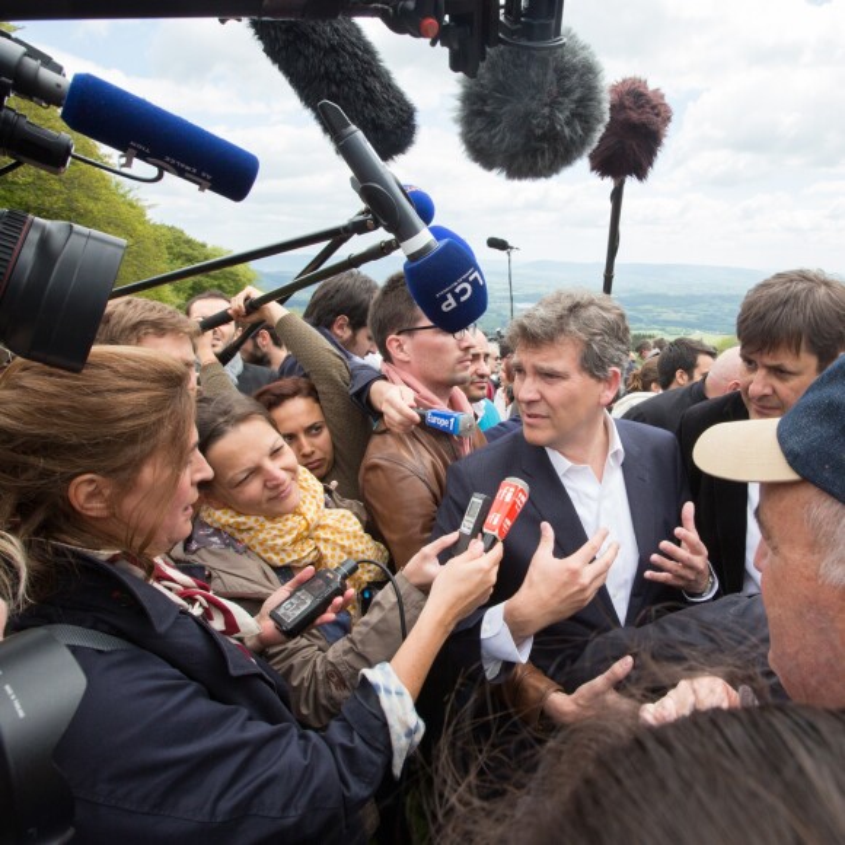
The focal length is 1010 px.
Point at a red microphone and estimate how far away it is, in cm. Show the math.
Pixel: (504, 510)
Edge pixels: (484, 549), (520, 478)
Span in pixels = √((520 − 484)² + (549 − 478)²) = 80 px
Actual span ≈ 11.4 cm
Depth = focal length × actual span ÷ span in pixels = 1010 × 11.4 ÷ 80 = 143.9 cm
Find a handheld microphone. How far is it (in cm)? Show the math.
Pixel: (423, 252)
Edge pixels: (321, 104), (472, 322)
Span in pixels = √((472 − 321)² + (322 − 104)²) = 265 px
Actual span ≈ 32.3 cm
Depth = focal length × actual span ÷ span in pixels = 1010 × 32.3 ÷ 265 = 123.1 cm
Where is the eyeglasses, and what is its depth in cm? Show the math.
Pixel: (437, 328)
Edge pixels: (394, 332), (474, 331)
Span in pixels = √((474 − 394)² + (332 − 331)²) = 80 px
Actual span ≈ 14.8 cm
Depth = focal length × actual span ÷ span in pixels = 1010 × 14.8 ÷ 80 = 186.8 cm
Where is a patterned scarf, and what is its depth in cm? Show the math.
Pixel: (305, 533)
Edge pixels: (200, 510), (386, 552)
Span in pixels = √((386 − 200)² + (552 − 510)²) = 191 px
Actual span ≈ 30.2 cm
Depth = focal length × actual span ÷ span in pixels = 1010 × 30.2 ÷ 191 = 159.7 cm
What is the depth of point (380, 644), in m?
1.341
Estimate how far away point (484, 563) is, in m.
1.338
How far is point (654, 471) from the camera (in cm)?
167.6
